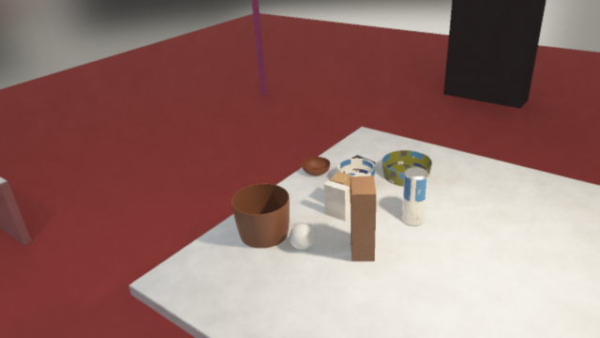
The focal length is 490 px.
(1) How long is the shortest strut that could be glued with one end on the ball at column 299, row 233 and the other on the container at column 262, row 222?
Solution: 0.7 in
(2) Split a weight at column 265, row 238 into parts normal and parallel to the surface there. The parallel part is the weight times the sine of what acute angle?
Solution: 82 deg
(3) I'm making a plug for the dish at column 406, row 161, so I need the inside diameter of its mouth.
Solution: 5.2 in
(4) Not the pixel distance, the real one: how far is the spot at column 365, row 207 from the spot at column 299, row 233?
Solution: 6.7 in
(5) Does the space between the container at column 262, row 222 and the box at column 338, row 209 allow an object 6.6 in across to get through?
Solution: no
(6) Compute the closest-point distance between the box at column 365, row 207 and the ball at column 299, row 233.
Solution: 3.2 in
